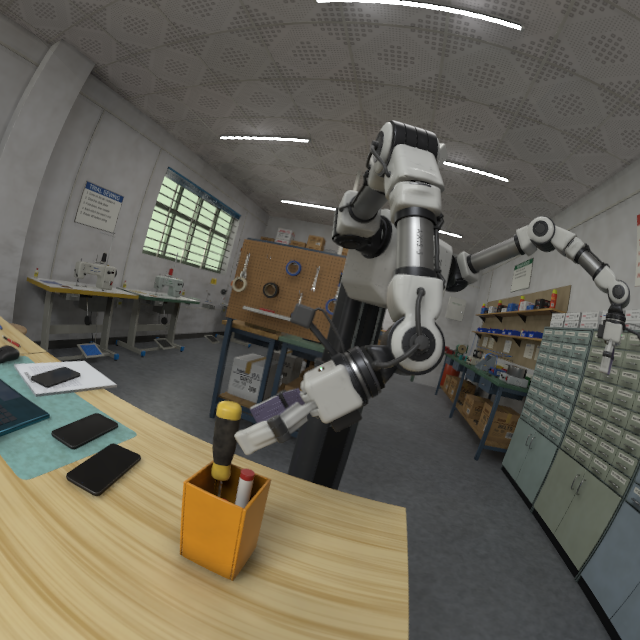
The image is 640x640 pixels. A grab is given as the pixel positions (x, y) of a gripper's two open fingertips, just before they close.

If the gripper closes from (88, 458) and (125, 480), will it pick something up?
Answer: Yes

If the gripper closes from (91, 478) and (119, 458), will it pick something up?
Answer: No

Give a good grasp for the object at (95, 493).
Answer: [[93, 454], [130, 474]]

